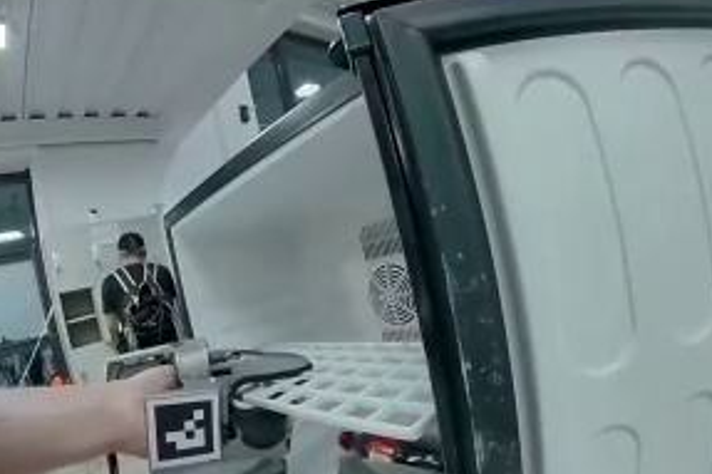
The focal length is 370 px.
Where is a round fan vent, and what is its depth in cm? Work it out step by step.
Position in the image: (388, 281)
Opposite edges: (393, 264), (393, 326)
Apparent size = 326 − 264 = 62 px
Actual size ≈ 8.2 cm
Distance = focal length × actual size / apparent size = 370 × 8.2 / 62 = 48.9 cm
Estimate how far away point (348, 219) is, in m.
0.52
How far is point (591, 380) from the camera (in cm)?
15.0
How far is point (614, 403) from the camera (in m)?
0.15
